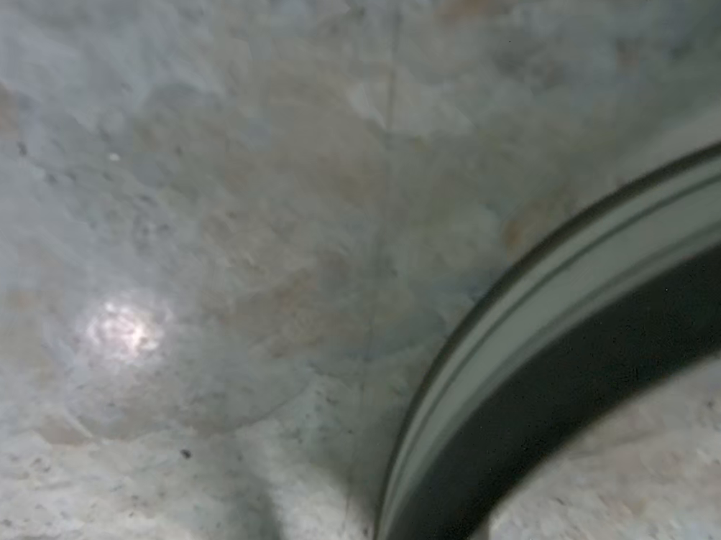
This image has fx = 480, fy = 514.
Looking through the camera, pixel (62,235) is about 0.07 m away.
The estimated depth of pixel (535,18) from the camera is 0.07 m.
Comparing pixel (658,29) with pixel (382,474), the object at greater depth is pixel (382,474).
Along the camera's viewing axis, pixel (427,127) is 0.07 m out.
From the look of it, pixel (128,285) is 0.08 m from the camera.
The distance between the lens and pixel (159,334) is 0.08 m.
